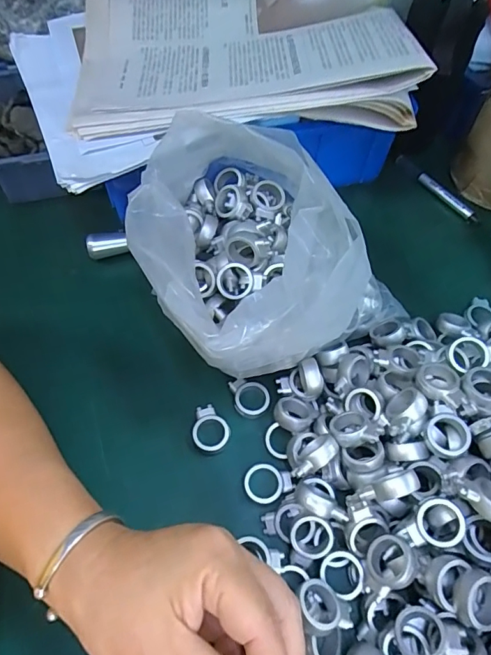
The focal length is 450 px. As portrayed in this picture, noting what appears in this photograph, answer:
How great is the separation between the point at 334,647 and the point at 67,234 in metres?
0.394

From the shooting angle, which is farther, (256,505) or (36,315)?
(36,315)

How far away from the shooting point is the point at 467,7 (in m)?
0.351

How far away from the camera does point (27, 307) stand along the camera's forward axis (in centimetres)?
38.3

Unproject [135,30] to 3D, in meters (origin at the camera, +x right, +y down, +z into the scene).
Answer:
(-0.098, -0.264, 0.393)

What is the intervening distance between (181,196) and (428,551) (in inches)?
11.18

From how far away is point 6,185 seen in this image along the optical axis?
16.72 inches

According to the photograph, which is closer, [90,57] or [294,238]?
[294,238]

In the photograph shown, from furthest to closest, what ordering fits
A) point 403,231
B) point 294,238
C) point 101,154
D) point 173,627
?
point 403,231 → point 101,154 → point 294,238 → point 173,627

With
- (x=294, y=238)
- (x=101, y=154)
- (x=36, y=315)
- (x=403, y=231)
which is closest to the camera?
(x=294, y=238)

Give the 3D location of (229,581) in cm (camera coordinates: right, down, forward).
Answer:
(-0.7, 10.9, 19.7)

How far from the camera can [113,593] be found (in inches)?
7.84

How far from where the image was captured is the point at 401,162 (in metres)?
0.464

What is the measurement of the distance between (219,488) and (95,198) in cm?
31.5

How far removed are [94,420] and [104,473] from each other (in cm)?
4.1

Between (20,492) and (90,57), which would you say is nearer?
(20,492)

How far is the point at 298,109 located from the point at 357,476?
0.879 feet

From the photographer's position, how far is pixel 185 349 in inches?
14.31

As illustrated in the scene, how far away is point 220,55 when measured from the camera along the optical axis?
380mm

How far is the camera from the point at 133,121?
13.74 inches

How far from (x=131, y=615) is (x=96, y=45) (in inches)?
17.19

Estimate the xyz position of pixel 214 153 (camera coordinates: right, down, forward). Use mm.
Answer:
(-24, -132, 338)

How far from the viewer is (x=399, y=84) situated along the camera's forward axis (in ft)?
1.089
